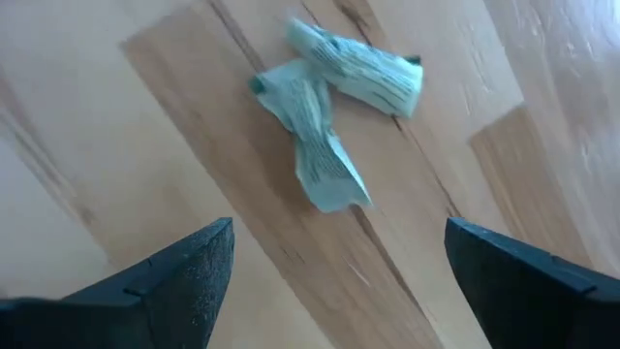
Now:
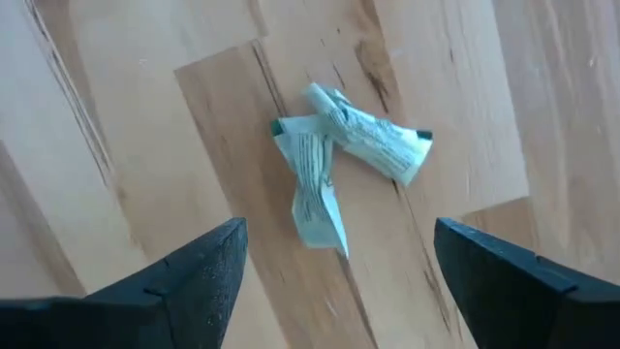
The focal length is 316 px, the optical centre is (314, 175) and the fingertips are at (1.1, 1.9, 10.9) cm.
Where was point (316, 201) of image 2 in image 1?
[323, 153]
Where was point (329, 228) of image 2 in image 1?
[344, 184]
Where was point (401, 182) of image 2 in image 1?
[404, 114]
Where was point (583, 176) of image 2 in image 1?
[566, 70]
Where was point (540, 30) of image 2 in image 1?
out of view
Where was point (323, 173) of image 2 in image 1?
[323, 120]
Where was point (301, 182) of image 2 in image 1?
[301, 136]
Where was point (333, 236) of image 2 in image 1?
[350, 190]
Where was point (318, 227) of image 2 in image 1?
[329, 187]
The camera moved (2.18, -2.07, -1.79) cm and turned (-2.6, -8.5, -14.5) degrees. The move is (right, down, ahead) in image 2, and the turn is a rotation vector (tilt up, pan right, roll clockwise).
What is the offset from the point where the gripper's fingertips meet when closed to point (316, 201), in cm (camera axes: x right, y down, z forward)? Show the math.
In image 1: (323, 153)
Lens distortion: small
Corrected for the turn = (323, 153) rotated by (2.6, 8.5, 14.5) degrees = (377, 147)
Disparity in x = 377 - 316 = 61 px
Pixels from centre = 377 - 314 = 63 px
Depth = (focal length * move right - pixels from centre * move ahead) / disparity = (316 * 2.18 - 63 * (-1.79)) / 61 = (688.88 - (-112.77)) / 61 = 801.65 / 61 = 13.1 cm
Right of the camera = (x - centre x) * depth / focal length = (316 - 314) * 13.1 / 316 = 0.1 cm
Down from the camera = (y - centre y) * depth / focal length = (201 - 175) * 13.1 / 316 = 1.1 cm
Offset = (right, down, depth) - fingertips = (0.1, 1.1, 13.1) - (1.1, 1.9, 10.9) = (-1.0, -0.8, 2.2) cm
Between the fingers? no
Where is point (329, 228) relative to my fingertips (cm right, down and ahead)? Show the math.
In image 1: (344, 184)
Lens distortion: small
Corrected for the turn = (344, 184) rotated by (2.6, 8.5, 14.5) degrees = (390, 183)
Disparity in x = 390 - 329 = 61 px
Pixels from centre = 390 - 314 = 76 px
Depth = (focal length * move right - pixels from centre * move ahead) / disparity = (316 * 2.18 - 76 * (-1.79)) / 61 = (688.88 - (-136.04)) / 61 = 824.92 / 61 = 13.5 cm
Right of the camera = (x - centre x) * depth / focal length = (329 - 314) * 13.5 / 316 = 0.6 cm
Down from the camera = (y - centre y) * depth / focal length = (228 - 175) * 13.5 / 316 = 2.3 cm
Offset = (right, down, depth) - fingertips = (0.6, 2.3, 13.5) - (1.1, 1.9, 10.9) = (-0.5, 0.4, 2.6) cm
Between the fingers? no
